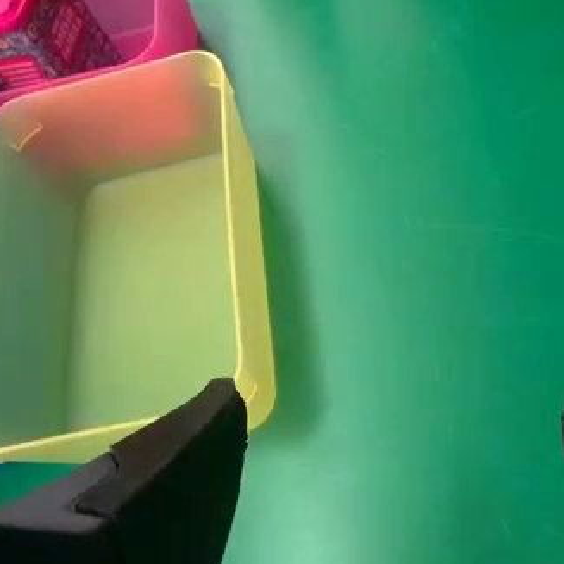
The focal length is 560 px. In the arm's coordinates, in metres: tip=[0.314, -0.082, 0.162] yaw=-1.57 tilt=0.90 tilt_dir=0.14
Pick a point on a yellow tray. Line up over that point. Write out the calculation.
Yellow tray: pixel (90, 254)
Where the gripper would land: (438, 540)
Gap right in the picture ≈ -0.197 m
Gap up in the picture ≈ 0.165 m
Picture right, in the arm's axes = (cos(yaw), sin(yaw)) = (cos(-1.57), sin(-1.57)) = (0.001, -1.000)
Picture up, in the arm's axes = (-sin(yaw), cos(yaw)) = (1.000, 0.001)
Move = gap right × picture right + gap up × picture up = -0.197 × (0.001, -1.000) + 0.165 × (1.000, 0.001) = (0.165, 0.197) m
Goal = tip + move = (0.314, -0.082) + (0.165, 0.197) = (0.479, 0.115) m
Length of the move = √(0.165² + 0.197²) = 0.257 m
Lined up to begin with (within 0.02 m)? 0.257 ≥ 0.02, so no
